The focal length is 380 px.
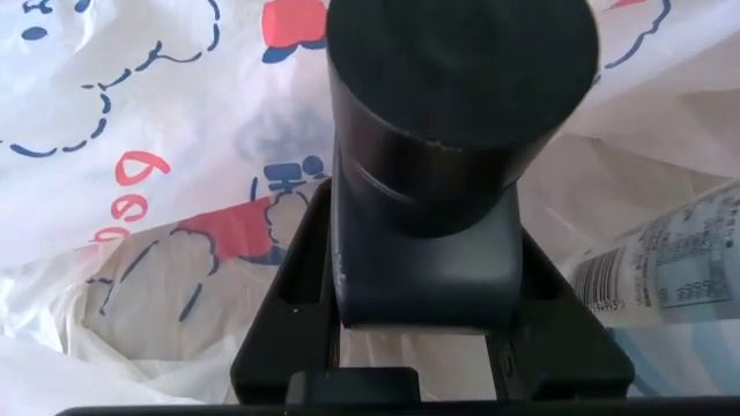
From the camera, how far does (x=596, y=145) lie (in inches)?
7.41

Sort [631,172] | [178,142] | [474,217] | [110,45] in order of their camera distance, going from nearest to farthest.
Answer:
[474,217] → [110,45] → [178,142] → [631,172]

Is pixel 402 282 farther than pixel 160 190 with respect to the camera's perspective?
No

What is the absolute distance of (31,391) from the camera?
123mm

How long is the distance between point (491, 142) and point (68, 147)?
125 millimetres

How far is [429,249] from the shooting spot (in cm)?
7.6

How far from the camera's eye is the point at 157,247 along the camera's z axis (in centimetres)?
17.5

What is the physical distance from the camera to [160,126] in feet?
0.419

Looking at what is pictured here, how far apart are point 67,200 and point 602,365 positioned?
0.154m

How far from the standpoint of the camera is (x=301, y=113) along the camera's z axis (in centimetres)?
15.8

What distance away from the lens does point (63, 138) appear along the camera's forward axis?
0.364ft

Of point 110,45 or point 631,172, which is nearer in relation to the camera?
point 110,45

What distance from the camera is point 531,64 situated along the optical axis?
0.161ft

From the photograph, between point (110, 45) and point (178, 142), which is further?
point (178, 142)

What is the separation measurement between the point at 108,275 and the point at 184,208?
5.5 centimetres

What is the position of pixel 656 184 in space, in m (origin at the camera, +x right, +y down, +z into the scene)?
(0.141, -0.011, 0.182)

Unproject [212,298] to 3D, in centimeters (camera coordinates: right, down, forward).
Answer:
(-6.9, 4.1, 16.9)

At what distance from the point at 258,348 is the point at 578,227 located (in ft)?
0.527

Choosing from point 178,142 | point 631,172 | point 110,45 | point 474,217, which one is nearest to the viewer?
point 474,217

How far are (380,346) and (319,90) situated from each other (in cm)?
11.1

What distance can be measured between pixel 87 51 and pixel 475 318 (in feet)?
0.389

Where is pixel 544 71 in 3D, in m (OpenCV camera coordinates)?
(0.023, -0.018, 0.049)

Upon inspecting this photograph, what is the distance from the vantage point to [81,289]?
0.165 m
